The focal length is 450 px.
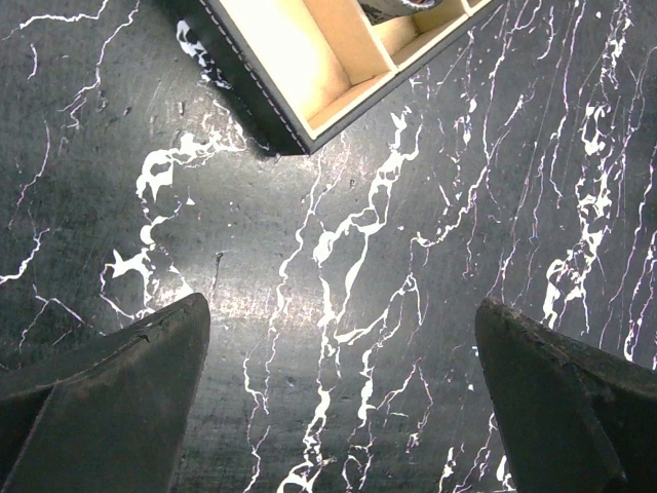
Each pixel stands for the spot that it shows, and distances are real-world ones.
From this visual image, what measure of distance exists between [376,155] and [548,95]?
16.0 centimetres

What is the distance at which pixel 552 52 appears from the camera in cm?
33.0

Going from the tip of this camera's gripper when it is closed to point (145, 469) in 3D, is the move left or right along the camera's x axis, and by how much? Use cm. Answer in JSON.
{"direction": "left", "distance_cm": 4.7}

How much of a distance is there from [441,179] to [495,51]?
3.89 inches

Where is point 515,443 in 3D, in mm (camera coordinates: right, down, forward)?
(48, 50, 110)

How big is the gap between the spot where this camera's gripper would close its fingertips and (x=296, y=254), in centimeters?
12.9

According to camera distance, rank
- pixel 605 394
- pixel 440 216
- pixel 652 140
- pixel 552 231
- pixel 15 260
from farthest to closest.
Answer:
pixel 652 140
pixel 552 231
pixel 440 216
pixel 15 260
pixel 605 394

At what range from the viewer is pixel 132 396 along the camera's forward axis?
9.7 centimetres

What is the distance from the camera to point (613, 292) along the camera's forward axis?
1.336 feet

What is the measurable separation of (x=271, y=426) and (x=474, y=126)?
0.248 meters

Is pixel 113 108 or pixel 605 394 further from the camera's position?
pixel 113 108

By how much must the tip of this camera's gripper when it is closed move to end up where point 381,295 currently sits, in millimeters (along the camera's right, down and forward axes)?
(32, 14, 155)

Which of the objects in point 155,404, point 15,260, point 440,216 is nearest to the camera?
point 155,404

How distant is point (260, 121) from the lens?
24.5 centimetres

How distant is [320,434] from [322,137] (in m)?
0.202

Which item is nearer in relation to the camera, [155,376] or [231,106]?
[155,376]

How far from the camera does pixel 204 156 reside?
0.245m

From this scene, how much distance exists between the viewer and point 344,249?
11.32 inches

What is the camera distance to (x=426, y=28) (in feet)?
0.883

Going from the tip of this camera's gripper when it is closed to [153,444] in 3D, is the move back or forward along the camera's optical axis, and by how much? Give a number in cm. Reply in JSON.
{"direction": "back", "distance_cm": 4.2}

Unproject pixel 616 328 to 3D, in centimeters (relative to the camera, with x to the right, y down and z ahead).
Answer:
(28.3, 8.0, 41.9)

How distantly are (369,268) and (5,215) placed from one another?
0.657ft

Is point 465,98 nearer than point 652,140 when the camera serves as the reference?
Yes

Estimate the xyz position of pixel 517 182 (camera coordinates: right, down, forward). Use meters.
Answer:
(0.147, -0.050, 0.337)

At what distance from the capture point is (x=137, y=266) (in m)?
0.241

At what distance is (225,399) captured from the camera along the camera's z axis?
272 mm
